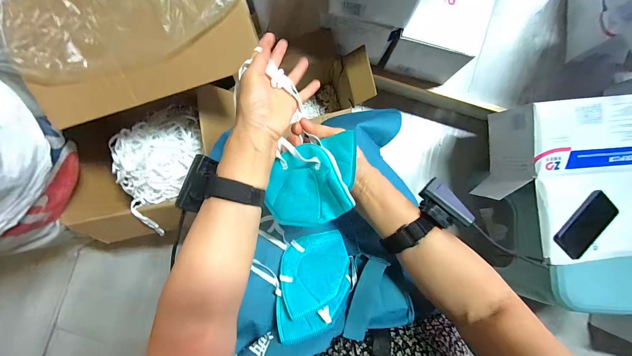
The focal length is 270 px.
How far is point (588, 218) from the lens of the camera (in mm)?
600

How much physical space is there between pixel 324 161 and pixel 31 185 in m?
0.507

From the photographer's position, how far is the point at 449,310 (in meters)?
0.319

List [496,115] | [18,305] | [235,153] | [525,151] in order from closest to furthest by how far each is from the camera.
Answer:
1. [235,153]
2. [525,151]
3. [496,115]
4. [18,305]

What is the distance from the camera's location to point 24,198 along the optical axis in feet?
1.499

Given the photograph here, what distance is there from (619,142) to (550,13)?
463mm

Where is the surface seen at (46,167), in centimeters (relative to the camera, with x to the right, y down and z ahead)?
(-46.9, -1.8, 46.8)

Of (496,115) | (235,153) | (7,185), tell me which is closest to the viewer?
(235,153)

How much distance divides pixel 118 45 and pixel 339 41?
513 millimetres

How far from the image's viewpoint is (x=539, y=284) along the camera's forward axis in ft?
2.120

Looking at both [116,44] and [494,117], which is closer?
[116,44]

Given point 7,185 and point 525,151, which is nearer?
point 7,185

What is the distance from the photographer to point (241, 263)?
296 mm

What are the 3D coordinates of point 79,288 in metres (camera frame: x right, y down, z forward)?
(-0.831, 0.387, 0.942)

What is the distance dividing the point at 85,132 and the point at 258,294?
59.1 cm

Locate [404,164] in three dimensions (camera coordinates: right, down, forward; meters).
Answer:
(0.313, -0.047, 0.945)

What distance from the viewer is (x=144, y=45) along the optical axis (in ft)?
1.478

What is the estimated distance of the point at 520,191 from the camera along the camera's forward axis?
68.3 centimetres

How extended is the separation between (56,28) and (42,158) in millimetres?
211

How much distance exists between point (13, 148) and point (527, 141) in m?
0.994

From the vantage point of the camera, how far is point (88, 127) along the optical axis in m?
0.644

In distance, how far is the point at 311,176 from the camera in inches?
13.68
